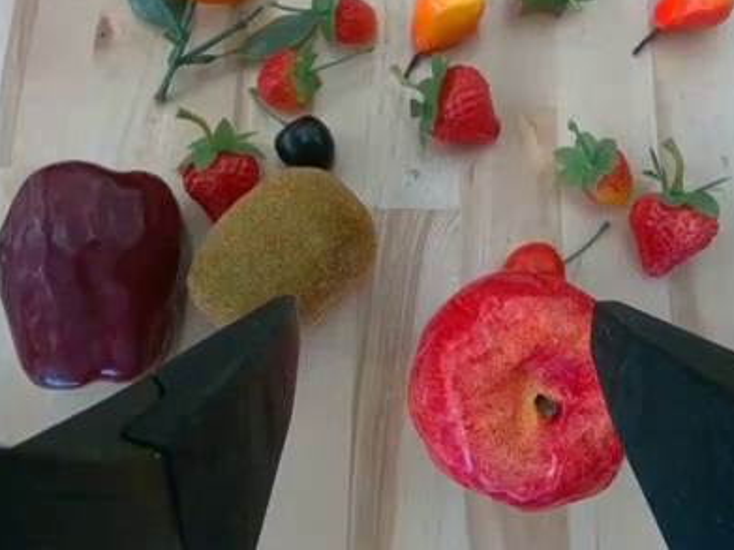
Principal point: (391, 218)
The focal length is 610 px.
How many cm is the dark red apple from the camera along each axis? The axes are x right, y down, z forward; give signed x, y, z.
-10.4, 1.8, 20.8

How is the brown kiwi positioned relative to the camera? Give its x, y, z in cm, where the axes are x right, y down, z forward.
-3.8, 0.8, 21.2

